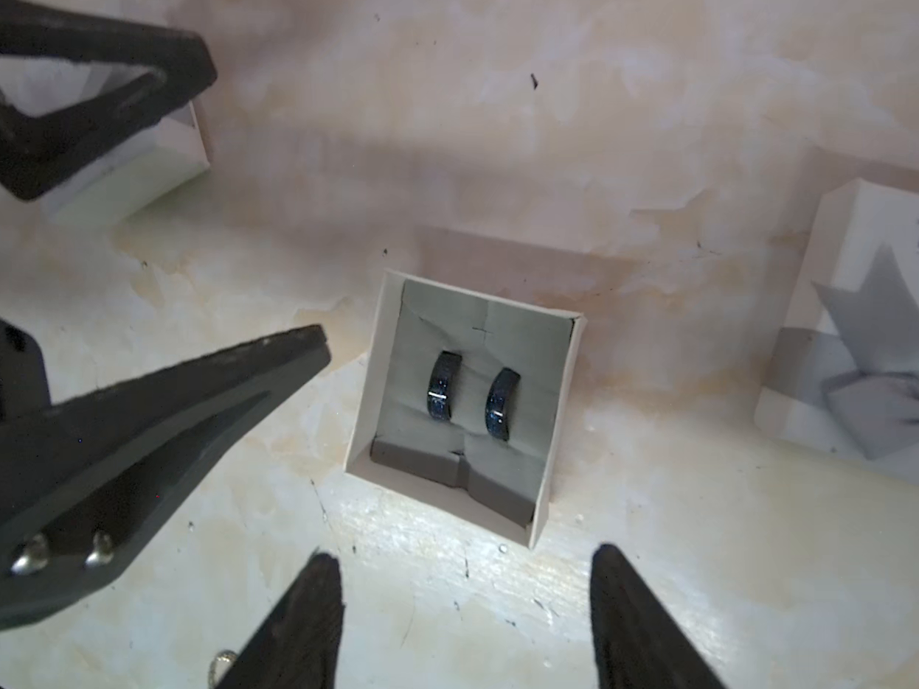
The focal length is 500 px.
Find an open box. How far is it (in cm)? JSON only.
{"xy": [375, 377], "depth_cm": 20.2}
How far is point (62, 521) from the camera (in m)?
0.103
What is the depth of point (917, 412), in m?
0.135
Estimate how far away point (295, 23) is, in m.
0.238
